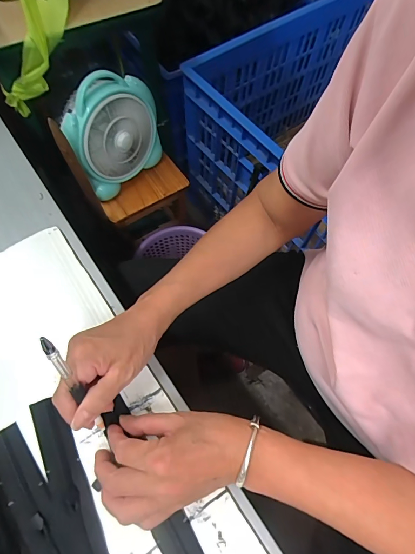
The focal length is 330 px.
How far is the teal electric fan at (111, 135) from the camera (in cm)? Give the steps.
Edges: (84, 77), (138, 174)
True size ≈ 25.2 cm
Size in the image = sqrt((138 - 84)^2 + (174 - 77)^2) = 111 px
Depth = focal length * true size / size in the image = 330 * 25.2 / 111 = 74.9 cm
